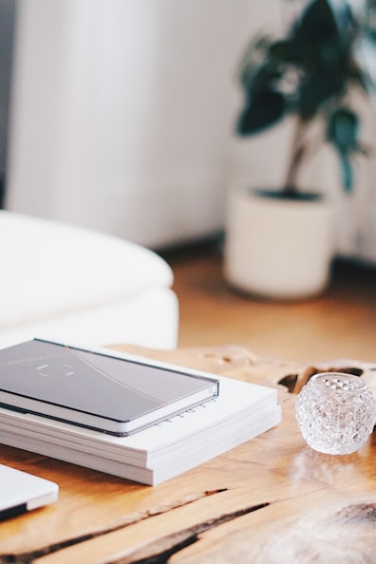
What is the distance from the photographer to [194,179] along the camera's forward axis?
3.37 m

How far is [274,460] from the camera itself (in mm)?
904

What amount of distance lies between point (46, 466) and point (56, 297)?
0.61m

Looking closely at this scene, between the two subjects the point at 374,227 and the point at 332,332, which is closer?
the point at 332,332

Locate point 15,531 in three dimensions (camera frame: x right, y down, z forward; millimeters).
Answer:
(-121, 175, 752)

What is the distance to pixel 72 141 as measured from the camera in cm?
287

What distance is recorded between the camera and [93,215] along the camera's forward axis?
300 centimetres

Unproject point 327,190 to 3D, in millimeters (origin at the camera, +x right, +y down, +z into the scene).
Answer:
(422, -278, 3273)

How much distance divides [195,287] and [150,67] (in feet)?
2.09

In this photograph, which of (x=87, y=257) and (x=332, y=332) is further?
(x=332, y=332)

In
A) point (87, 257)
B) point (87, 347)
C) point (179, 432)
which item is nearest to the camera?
point (179, 432)

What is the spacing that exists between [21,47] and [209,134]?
2.48ft

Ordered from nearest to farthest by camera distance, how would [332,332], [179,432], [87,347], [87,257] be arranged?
[179,432], [87,347], [87,257], [332,332]

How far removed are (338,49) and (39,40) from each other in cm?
77

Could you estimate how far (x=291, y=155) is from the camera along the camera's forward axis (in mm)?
3011

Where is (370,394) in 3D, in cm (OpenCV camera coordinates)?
(16, 10, 93)

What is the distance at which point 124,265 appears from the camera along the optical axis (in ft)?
5.22

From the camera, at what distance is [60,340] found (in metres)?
1.05

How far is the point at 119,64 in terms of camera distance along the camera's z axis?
9.71 feet

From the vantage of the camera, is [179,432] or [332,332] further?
[332,332]

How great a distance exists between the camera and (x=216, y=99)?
339 centimetres

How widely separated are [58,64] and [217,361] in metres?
1.83

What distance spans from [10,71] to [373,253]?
4.87ft
